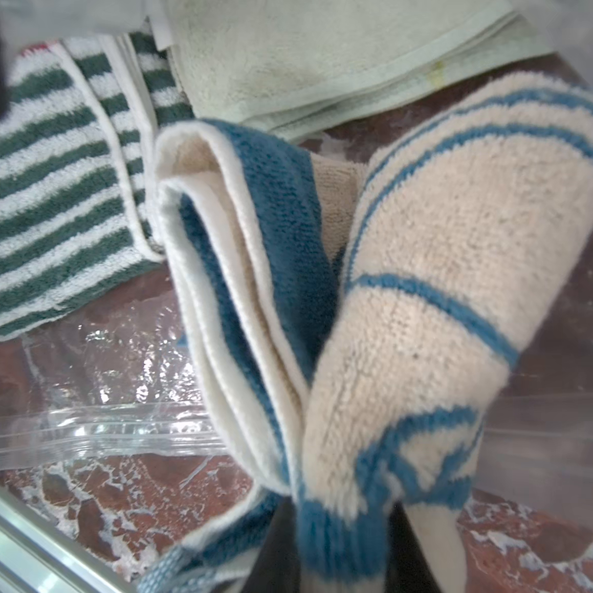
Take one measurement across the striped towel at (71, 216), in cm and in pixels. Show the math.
Real span ≈ 16.6 cm
Endpoints: (39, 326), (125, 35)
Apparent span = √((125 - 39)² + (326 - 35)²) = 303 px
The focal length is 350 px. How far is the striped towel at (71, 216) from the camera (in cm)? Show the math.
Depth = focal length × real span / apparent span = 350 × 16.6 / 303 = 19.2 cm
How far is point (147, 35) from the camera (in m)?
0.164
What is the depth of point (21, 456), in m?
0.234
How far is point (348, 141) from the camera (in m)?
0.168
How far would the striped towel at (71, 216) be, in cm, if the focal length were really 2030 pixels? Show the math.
Depth = focal length × real span / apparent span = 2030 × 16.6 / 303 = 111.2 cm
